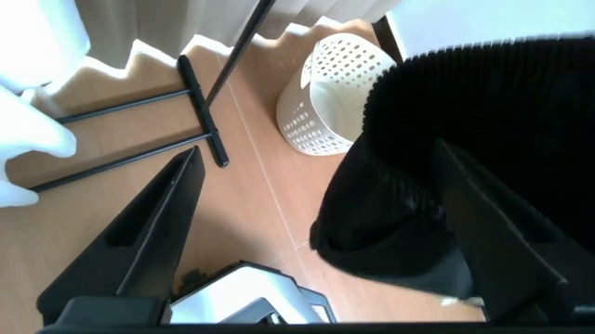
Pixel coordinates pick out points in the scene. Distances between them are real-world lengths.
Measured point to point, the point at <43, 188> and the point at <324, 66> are 95 cm apart.
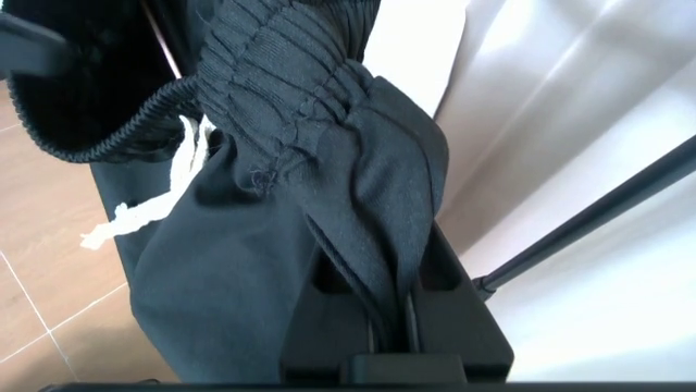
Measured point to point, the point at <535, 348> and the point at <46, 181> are 156 cm apart.
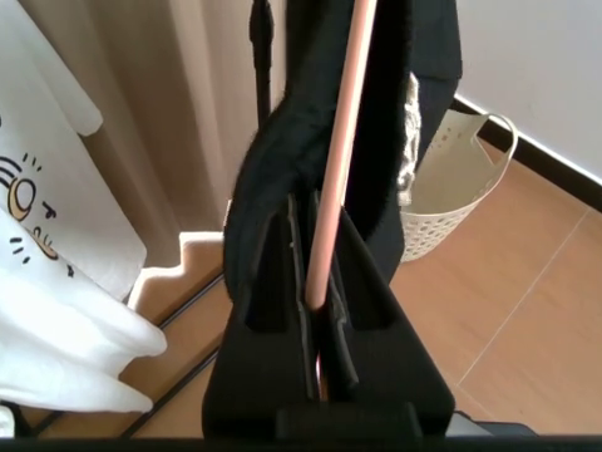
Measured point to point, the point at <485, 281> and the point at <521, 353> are 22 cm apart.
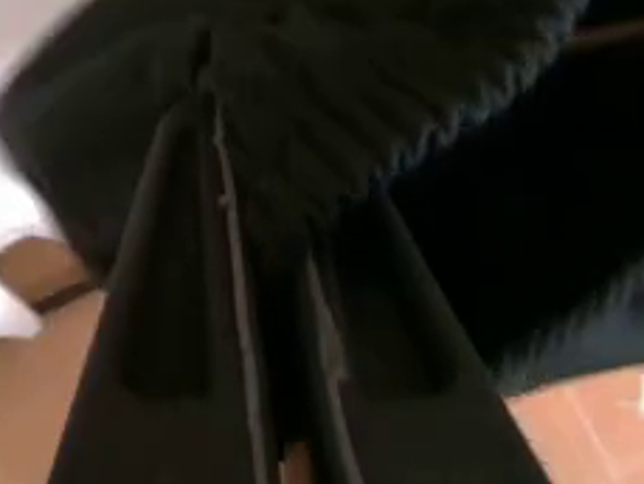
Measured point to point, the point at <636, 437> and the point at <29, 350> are 80 cm apart.
